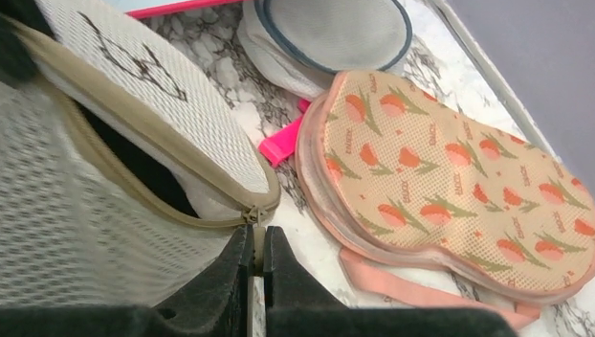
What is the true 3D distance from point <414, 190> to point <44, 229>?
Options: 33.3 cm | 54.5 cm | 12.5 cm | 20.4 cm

33.3 cm

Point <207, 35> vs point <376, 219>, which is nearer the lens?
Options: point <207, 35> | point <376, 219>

point <376, 219>

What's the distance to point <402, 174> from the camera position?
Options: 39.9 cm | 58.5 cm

39.9 cm

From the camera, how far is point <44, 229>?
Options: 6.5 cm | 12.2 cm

12.2 cm

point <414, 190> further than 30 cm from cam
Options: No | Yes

Yes

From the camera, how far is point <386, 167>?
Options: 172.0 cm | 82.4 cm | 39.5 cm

39.5 cm

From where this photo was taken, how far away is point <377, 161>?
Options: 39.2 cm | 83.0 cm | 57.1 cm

39.2 cm

